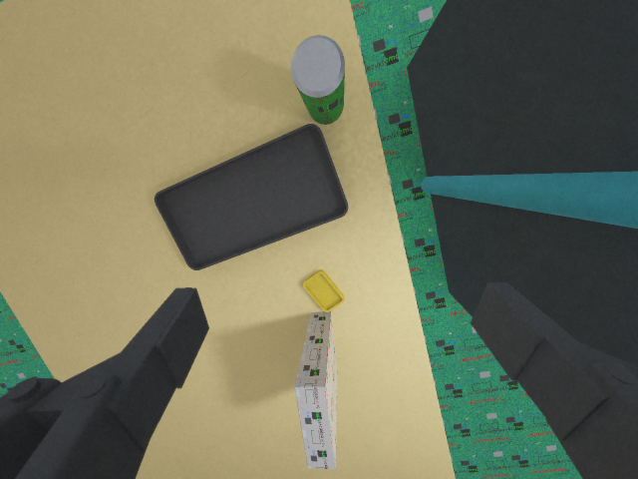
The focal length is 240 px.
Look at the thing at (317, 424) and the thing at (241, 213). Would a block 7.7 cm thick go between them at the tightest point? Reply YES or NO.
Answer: YES.
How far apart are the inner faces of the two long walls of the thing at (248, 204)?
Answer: 13.8 cm.
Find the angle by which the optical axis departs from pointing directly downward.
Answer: 15 deg.
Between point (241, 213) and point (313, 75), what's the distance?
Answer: 24.4 cm.
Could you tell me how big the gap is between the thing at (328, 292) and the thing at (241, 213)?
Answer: 7.7 cm.
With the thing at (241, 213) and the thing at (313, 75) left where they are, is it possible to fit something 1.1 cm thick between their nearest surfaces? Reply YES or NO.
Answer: NO.
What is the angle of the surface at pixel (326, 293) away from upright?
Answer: 90 deg.
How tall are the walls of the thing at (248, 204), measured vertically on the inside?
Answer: 1.9 cm.
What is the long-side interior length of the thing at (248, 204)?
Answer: 28.9 cm.
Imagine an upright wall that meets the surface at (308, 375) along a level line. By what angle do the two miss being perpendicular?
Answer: 90 deg.
